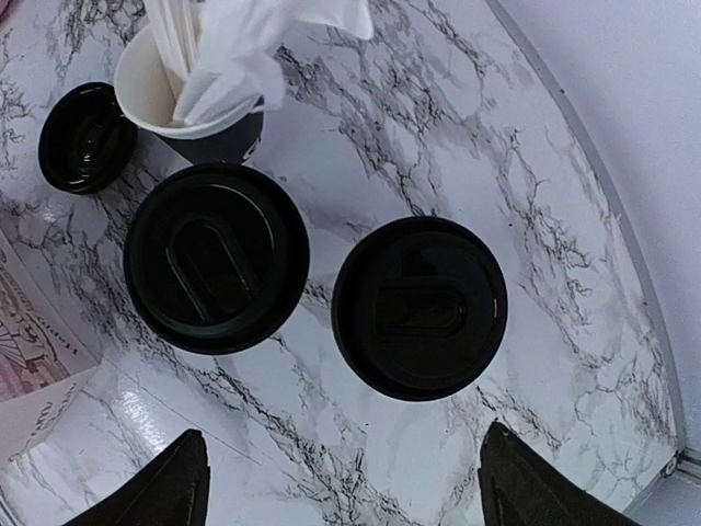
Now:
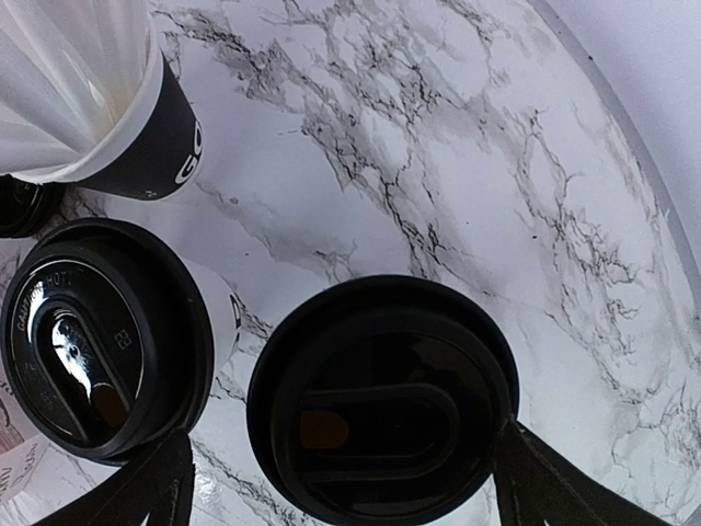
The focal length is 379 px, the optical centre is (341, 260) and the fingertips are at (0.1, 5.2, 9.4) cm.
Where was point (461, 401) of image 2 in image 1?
[475, 291]
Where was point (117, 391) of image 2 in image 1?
[243, 283]
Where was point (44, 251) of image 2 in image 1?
[181, 181]
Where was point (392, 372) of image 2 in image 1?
[434, 271]
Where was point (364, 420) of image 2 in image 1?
[417, 302]
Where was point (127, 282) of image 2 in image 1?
[263, 197]
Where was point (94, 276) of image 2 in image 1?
[233, 194]
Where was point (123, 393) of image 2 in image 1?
[249, 283]
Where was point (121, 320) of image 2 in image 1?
[253, 229]
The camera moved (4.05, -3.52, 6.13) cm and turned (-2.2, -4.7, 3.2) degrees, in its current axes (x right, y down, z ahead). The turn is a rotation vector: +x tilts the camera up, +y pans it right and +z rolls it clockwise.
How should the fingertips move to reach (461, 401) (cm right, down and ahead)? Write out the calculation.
Match in image 1: (475, 291)
Lens distortion: too large to triangulate
Estimated depth ~ 9.9 cm
Right of the camera ~ 3.4 cm
Down from the camera ~ 4.0 cm
From the fingertips = (right, down, depth) - fingertips = (3.4, 4.0, 9.9) - (0.1, 5.2, 9.4) = (3.3, -1.2, 0.5) cm
Between the fingers? maybe
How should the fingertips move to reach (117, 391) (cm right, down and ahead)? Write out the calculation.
Match in image 1: (243, 283)
Lens distortion: too large to triangulate
Estimated depth ~ 9.6 cm
Right of the camera ~ -6.7 cm
Down from the camera ~ 4.0 cm
From the fingertips = (right, down, depth) - fingertips = (-6.7, 4.0, 9.6) - (0.1, 5.2, 9.4) = (-6.8, -1.2, 0.2) cm
Between the fingers? no
